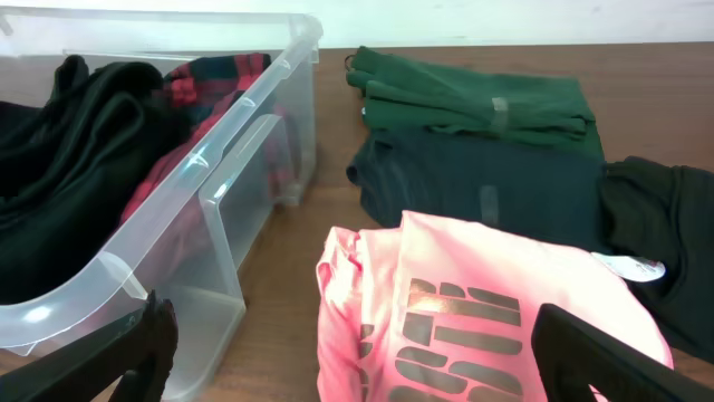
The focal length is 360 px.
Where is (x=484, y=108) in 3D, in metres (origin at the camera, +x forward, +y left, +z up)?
(0.363, -0.132, 0.091)

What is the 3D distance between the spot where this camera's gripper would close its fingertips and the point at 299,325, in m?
0.164

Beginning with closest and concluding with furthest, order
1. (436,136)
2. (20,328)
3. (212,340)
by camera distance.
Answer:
(20,328)
(212,340)
(436,136)

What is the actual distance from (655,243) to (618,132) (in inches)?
7.79

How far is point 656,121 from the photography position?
15.35 inches

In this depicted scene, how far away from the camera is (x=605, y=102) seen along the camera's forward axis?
422 mm

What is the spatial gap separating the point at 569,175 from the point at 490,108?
10.9 centimetres

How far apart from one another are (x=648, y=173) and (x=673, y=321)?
0.115 meters

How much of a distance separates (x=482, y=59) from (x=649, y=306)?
0.404 meters

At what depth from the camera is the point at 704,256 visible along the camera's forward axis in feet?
0.731

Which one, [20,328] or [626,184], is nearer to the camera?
[20,328]

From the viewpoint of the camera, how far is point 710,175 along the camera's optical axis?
0.863ft

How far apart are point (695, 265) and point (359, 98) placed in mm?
356

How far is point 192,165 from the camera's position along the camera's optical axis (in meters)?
0.177

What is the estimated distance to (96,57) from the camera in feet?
1.235

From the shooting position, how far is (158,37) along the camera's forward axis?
35.9 centimetres

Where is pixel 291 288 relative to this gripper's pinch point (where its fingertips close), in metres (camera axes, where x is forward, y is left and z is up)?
(0.172, 0.046, -0.031)

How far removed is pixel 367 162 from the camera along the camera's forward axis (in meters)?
0.332

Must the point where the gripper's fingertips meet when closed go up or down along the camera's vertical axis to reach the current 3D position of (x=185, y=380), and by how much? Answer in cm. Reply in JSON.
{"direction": "down", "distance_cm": 7.4}

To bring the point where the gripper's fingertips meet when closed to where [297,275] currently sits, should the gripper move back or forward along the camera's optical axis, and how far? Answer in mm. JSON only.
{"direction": "forward", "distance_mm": 180}

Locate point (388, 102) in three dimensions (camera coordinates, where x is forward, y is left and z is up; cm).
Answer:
(38.4, -3.7, 10.3)

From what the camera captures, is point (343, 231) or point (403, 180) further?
point (403, 180)

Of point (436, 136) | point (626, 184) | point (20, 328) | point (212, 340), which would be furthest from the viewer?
point (436, 136)

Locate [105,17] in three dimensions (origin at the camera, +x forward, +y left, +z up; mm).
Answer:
(352, 244, 179)

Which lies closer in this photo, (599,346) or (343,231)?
(599,346)

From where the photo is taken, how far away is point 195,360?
0.734 ft
